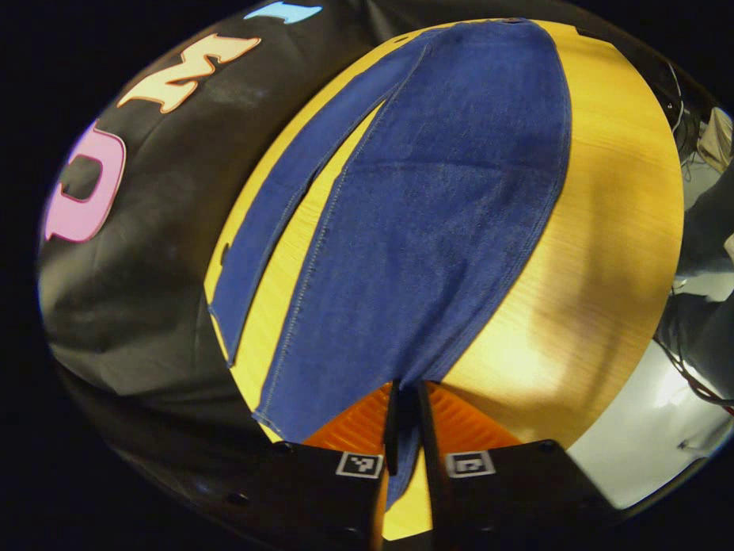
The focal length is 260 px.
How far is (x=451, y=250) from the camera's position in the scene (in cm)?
13.5

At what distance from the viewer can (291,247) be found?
275 mm

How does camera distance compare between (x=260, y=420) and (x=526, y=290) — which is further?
(x=260, y=420)

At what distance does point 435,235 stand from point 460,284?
37mm

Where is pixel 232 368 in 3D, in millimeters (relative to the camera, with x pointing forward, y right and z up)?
(340, -222, -161)

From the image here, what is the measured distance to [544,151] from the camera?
107 mm

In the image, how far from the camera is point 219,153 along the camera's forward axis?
44.5cm

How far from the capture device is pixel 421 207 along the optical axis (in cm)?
15.7

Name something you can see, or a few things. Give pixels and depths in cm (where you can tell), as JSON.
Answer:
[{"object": "pale floor", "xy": [641, 422]}, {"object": "wooden table", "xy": [618, 231], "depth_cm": 7.5}]

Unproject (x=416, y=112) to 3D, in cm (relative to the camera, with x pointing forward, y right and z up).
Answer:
(19.1, 3.8, 17.7)

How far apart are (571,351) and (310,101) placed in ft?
2.434

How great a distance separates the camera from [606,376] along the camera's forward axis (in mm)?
65

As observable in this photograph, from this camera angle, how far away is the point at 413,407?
0.123 metres

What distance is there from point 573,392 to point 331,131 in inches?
16.26

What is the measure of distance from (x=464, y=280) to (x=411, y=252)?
1.60 inches

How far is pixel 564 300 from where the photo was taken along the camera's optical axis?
0.295 ft

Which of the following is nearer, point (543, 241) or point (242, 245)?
point (543, 241)

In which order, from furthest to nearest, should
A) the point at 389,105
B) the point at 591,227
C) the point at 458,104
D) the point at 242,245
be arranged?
the point at 242,245 → the point at 389,105 → the point at 458,104 → the point at 591,227
